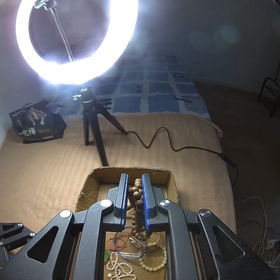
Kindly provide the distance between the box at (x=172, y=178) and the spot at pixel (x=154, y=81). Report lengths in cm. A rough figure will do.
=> 60cm
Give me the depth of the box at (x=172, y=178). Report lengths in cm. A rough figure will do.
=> 24cm
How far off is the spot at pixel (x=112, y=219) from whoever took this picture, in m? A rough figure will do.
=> 0.07m
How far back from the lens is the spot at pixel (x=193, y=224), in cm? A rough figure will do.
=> 6cm
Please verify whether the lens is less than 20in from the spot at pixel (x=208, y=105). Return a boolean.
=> false
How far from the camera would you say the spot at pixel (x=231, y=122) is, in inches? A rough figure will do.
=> 35in
